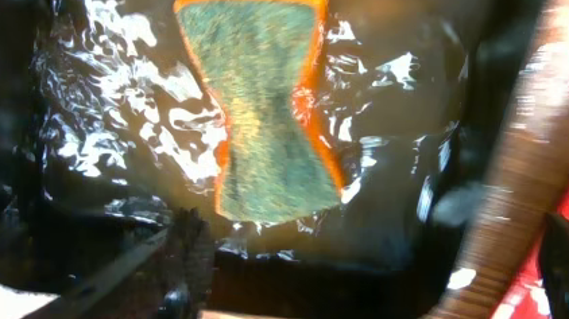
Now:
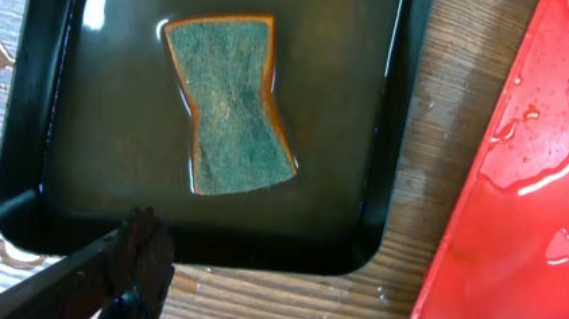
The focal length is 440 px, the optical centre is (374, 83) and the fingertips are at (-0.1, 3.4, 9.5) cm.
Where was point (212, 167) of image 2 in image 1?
[239, 186]
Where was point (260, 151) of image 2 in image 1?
[296, 171]
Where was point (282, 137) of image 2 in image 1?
[323, 151]
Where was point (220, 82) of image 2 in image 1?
[246, 85]
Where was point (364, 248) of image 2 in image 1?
[428, 292]
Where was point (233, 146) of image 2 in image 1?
[262, 169]
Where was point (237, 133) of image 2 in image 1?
[266, 152]
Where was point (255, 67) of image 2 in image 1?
[295, 66]
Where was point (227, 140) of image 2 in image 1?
[254, 161]
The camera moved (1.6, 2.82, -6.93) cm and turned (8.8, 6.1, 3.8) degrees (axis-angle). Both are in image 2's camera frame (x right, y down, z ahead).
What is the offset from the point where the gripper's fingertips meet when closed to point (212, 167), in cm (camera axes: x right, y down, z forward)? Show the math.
Same point in image 1: (239, 186)
Lens distortion: small
Corrected for the turn = (239, 186) rotated by (-8.8, -6.1, -3.8) degrees = (187, 278)
Disparity in y = 278 - 167 = 111 px
Pixels from centre = 278 - 83 = 195 px
Depth = (focal length * move down - pixels from centre * move ahead) / disparity = (440 * 2.82 - 195 * (-6.93)) / 111 = (1240.8 - (-1351.35)) / 111 = 2592.15 / 111 = 23.4 cm
Right of the camera = (x - centre x) * depth / focal length = (212 - 374) * 23.4 / 440 = -8.6 cm
Down from the camera = (y - centre y) * depth / focal length = (167 - 83) * 23.4 / 440 = 4.5 cm
From the fingertips = (right, down, depth) - fingertips = (-8.6, 4.5, 23.4) - (-0.1, 3.4, 9.5) = (-8.5, 1.1, 13.9) cm
If I closed now, would that point be between the fingertips? no
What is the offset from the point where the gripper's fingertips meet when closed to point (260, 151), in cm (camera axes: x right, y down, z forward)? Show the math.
Same point in image 1: (296, 171)
Lens distortion: small
Corrected for the turn = (296, 171) rotated by (-8.8, -6.1, -3.8) degrees = (251, 254)
Disparity in y = 254 - 151 = 103 px
Pixels from centre = 254 - 83 = 171 px
Depth = (focal length * move down - pixels from centre * move ahead) / disparity = (440 * 2.82 - 171 * (-6.93)) / 103 = (1240.8 - (-1185.03)) / 103 = 2425.83 / 103 = 23.6 cm
Right of the camera = (x - centre x) * depth / focal length = (260 - 374) * 23.6 / 440 = -6.1 cm
Down from the camera = (y - centre y) * depth / focal length = (151 - 83) * 23.6 / 440 = 3.6 cm
From the fingertips = (right, down, depth) - fingertips = (-6.1, 3.6, 23.6) - (-0.1, 3.4, 9.5) = (-6.0, 0.2, 14.1) cm
If I closed now, would that point be between the fingertips? no
